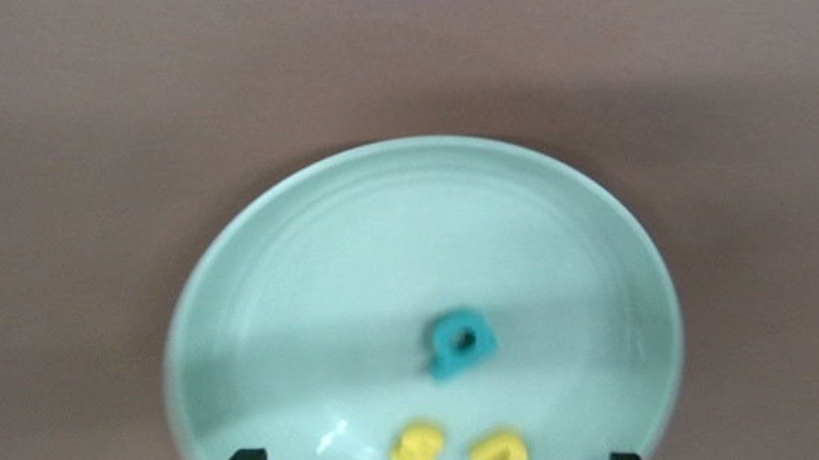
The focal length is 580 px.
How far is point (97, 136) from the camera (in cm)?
20.1
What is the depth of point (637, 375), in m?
0.25
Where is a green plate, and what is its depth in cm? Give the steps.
Pixel: (286, 299)
Opposite edges: (165, 359), (682, 359)
Span in the image = 682 - 165 = 517 px
Real span: about 20.0 cm
Depth = focal length * real span / span in the image = 580 * 20.0 / 517 = 22.4 cm
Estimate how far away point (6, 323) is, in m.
0.22
